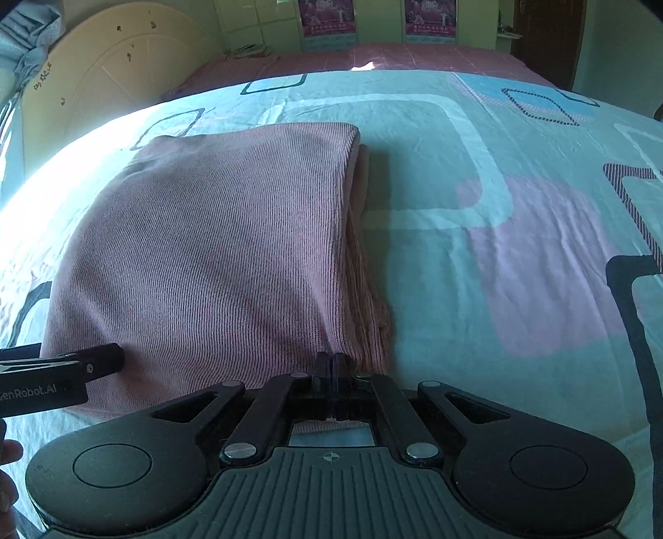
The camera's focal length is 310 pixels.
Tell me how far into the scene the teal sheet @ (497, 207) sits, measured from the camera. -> I'd estimate 21.8 centimeters.
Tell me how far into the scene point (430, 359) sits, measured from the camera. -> I'd estimate 15.5 centimeters.
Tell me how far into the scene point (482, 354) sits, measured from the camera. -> I'd estimate 15.2 centimeters.
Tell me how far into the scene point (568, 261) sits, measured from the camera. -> I'd estimate 18.1 centimeters.
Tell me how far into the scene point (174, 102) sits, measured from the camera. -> I'd estimate 47.5 centimeters.
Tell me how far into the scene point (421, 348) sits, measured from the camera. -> I'd estimate 15.9 centimeters.
